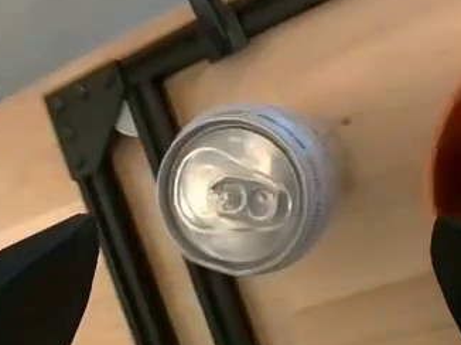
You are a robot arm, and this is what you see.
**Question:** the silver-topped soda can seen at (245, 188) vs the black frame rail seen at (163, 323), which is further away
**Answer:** The black frame rail

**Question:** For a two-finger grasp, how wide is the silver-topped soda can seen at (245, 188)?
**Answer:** About 5.4 cm

